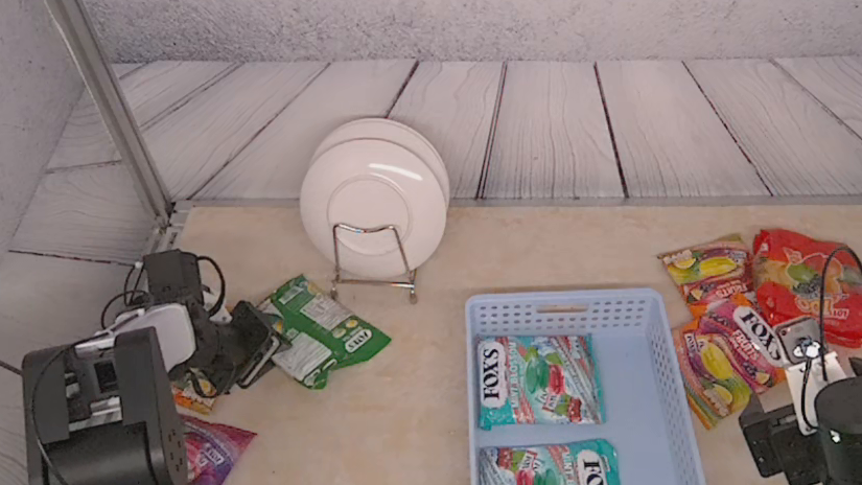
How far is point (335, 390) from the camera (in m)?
1.035
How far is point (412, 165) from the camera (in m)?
1.023
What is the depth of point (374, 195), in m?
1.034
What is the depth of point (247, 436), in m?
0.972
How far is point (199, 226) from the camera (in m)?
1.239
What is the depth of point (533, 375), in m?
1.004
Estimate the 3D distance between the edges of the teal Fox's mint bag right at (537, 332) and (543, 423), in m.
0.123
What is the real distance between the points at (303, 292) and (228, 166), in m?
0.267
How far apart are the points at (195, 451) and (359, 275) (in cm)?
32.1
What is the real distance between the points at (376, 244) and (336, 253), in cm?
6.4
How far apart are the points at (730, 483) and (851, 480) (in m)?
0.419
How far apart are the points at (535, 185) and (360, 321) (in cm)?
36.1
